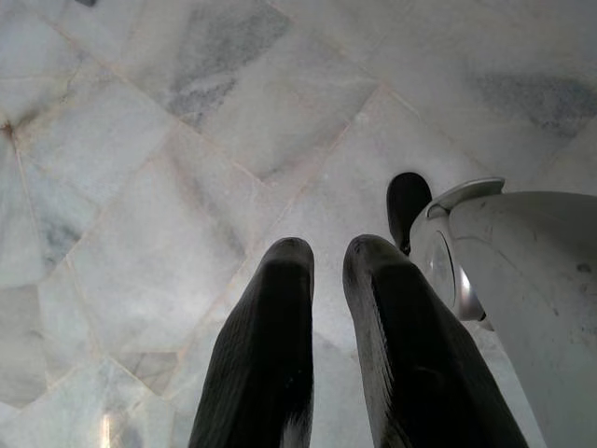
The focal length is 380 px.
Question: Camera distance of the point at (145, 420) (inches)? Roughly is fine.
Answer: 29 inches.

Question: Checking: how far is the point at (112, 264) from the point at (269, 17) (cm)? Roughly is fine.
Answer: 54 centimetres.

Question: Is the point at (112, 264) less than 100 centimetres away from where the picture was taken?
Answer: Yes.

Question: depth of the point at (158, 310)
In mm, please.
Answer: 727 millimetres.

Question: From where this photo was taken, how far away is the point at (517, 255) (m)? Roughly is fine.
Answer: 0.16 metres.

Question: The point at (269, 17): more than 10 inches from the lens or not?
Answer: Yes.

